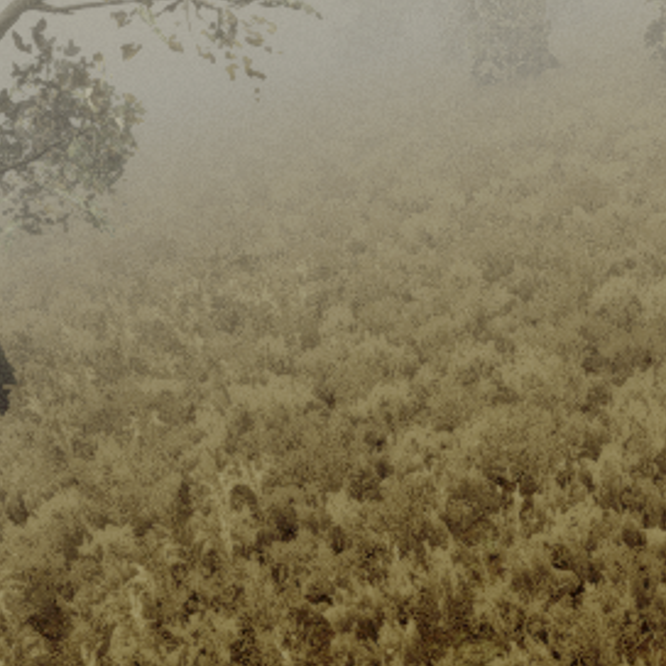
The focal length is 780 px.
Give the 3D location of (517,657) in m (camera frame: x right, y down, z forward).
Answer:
(1.09, 1.92, 4.38)

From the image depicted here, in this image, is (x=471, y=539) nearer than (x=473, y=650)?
No

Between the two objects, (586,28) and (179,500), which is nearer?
(179,500)

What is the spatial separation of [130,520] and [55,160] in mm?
8544

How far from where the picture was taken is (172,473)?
7491 millimetres

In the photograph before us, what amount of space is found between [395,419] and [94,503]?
9.25 ft

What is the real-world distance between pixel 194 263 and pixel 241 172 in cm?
993

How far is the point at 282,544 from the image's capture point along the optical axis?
5817mm

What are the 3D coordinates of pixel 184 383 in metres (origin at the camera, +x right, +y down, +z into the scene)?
(-1.70, 0.62, 9.27)

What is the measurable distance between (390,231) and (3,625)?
29.3 feet

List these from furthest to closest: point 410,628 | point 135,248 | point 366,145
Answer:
point 366,145 > point 135,248 > point 410,628

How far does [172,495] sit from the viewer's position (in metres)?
7.38

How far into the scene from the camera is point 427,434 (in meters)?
7.15

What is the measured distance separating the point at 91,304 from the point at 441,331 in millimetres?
6893

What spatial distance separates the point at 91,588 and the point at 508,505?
3286 millimetres

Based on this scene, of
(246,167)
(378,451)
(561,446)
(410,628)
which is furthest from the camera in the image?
(246,167)

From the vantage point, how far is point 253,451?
302 inches

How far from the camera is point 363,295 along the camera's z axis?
35.1 ft

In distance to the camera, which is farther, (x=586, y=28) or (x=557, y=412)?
(x=586, y=28)

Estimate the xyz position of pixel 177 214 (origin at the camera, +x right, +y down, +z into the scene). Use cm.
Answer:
(-361, -271, 1929)

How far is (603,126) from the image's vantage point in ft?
50.8

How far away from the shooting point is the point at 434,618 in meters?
4.97

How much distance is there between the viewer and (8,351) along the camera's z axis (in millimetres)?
11756
